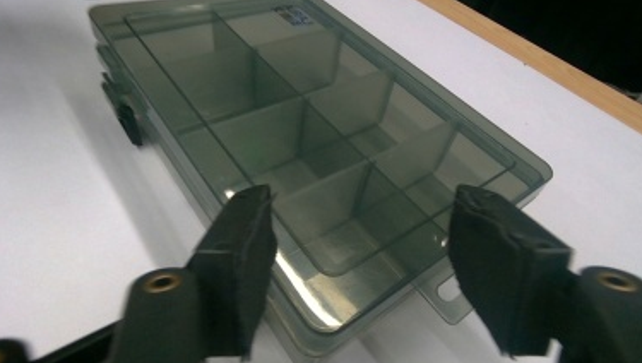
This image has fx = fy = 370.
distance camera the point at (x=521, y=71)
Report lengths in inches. 12.3in
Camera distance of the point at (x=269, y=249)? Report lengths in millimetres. 90mm
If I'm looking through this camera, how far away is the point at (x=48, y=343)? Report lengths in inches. 5.2in
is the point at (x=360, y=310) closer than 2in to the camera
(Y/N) N
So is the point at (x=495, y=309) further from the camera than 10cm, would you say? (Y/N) N
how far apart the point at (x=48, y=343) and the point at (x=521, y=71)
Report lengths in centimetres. 35.7cm
